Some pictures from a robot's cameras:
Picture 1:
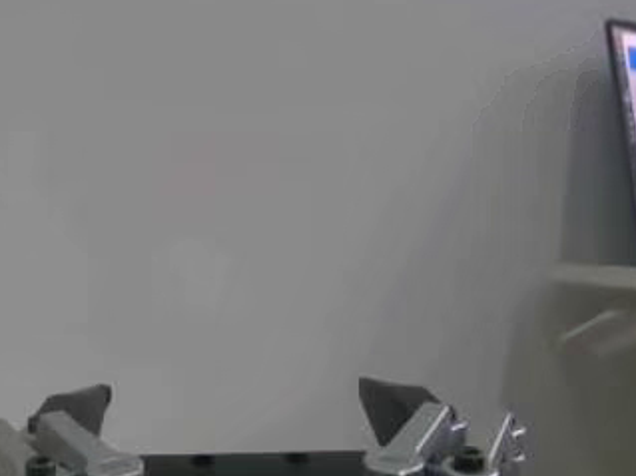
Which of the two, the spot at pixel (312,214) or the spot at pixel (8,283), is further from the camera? the spot at pixel (312,214)
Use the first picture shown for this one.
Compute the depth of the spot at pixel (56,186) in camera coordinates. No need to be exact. 60 cm
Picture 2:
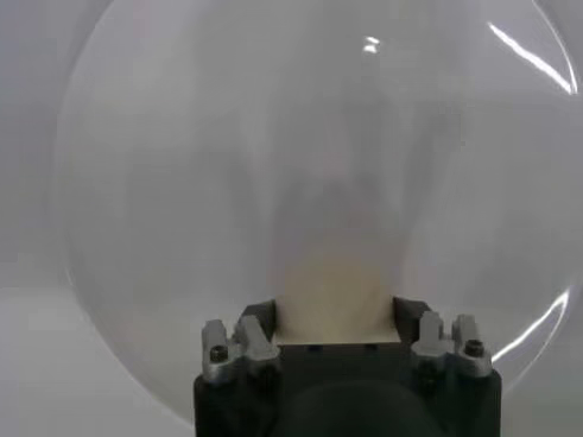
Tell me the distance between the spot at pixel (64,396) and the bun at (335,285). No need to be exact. 18 cm
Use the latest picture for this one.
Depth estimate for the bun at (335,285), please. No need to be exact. 23 cm
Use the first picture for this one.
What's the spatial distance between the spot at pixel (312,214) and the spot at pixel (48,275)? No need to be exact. 27 cm
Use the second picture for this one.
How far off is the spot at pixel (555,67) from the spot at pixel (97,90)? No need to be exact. 27 cm
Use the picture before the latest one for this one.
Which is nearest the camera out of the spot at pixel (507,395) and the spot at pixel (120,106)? the spot at pixel (120,106)
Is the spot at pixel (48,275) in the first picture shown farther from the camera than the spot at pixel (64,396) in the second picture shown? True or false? true
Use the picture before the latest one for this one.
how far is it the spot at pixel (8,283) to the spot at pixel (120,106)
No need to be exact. 20 cm
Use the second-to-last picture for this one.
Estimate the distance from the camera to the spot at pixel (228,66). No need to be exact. 66 cm
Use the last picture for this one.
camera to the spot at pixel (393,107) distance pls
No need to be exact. 24 cm
